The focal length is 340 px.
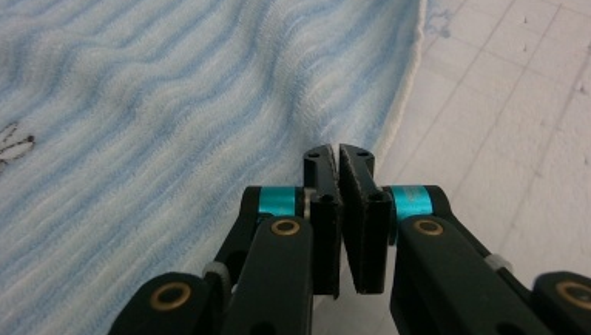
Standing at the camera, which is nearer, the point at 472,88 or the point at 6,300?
the point at 6,300

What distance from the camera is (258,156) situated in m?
0.116

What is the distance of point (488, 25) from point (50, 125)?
19.8 cm

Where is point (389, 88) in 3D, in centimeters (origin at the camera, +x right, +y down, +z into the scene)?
(3.9, -3.3, 13.9)

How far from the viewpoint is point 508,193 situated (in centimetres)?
11.6

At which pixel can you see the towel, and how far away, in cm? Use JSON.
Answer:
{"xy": [167, 93], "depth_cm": 14.1}

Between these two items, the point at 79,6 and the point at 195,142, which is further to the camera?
the point at 79,6

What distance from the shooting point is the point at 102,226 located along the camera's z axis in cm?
11.7

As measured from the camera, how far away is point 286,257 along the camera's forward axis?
0.199ft

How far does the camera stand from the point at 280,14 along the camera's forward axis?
15.4 cm

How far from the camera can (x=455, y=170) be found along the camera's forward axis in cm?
12.1

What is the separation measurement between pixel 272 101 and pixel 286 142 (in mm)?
31

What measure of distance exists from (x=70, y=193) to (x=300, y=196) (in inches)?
3.65

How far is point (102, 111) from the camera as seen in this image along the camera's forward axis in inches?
5.50

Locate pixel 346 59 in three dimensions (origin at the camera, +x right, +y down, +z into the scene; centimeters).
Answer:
(2.2, -4.8, 14.7)

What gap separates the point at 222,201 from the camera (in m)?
0.120

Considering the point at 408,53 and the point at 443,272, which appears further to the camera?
the point at 408,53

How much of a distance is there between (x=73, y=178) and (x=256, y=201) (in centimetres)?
8.6
